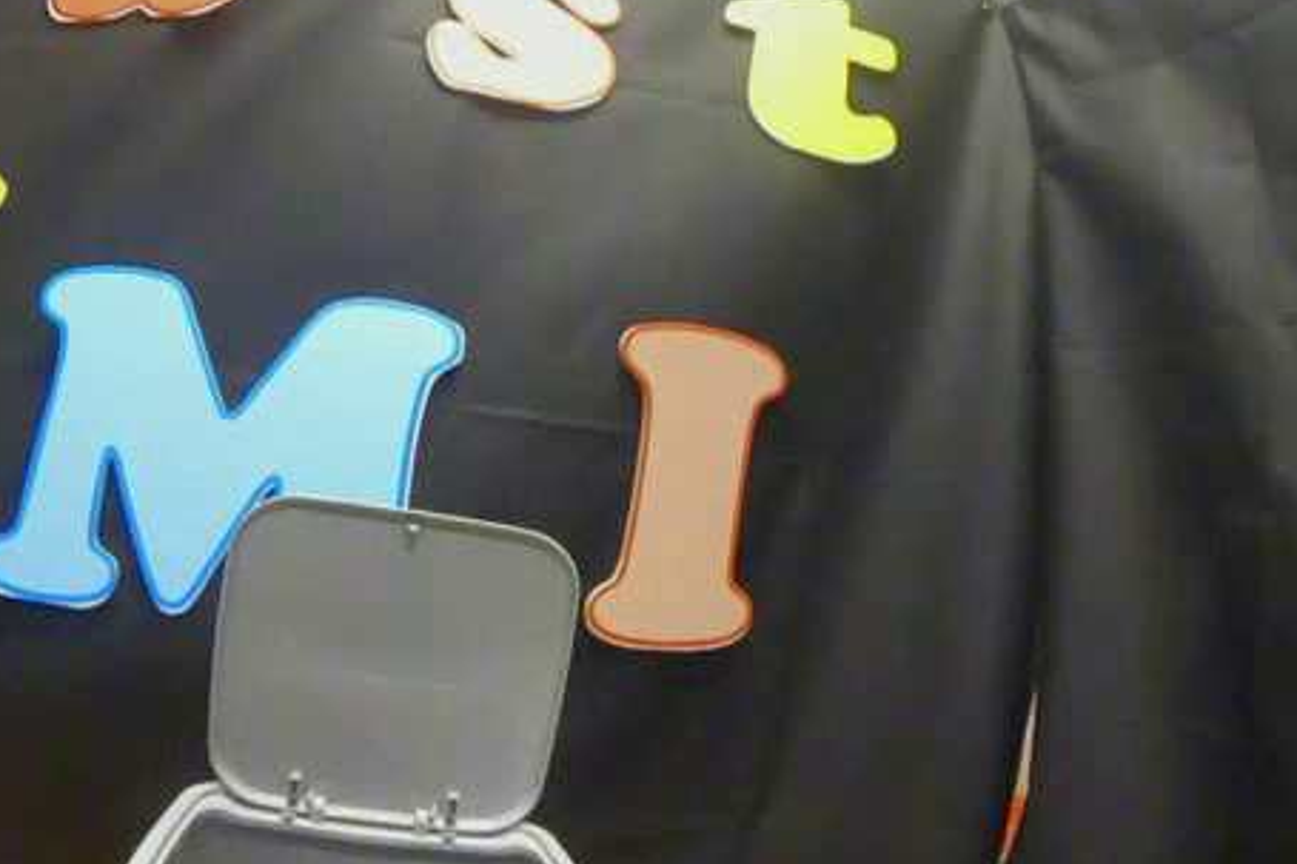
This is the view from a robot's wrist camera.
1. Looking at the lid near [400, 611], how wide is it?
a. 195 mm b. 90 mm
a. 195 mm
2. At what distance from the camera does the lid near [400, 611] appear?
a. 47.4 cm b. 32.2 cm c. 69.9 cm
a. 47.4 cm
